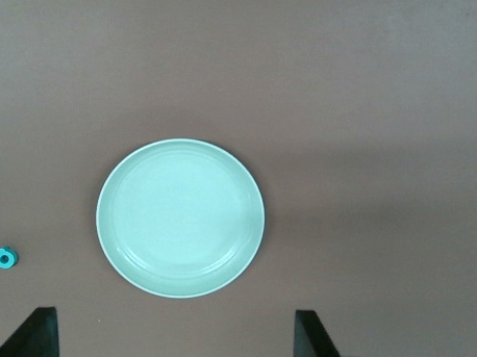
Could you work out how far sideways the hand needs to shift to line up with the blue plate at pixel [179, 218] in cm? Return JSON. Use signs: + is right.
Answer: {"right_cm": -2}
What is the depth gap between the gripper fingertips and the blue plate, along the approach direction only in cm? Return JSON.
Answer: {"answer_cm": 34}
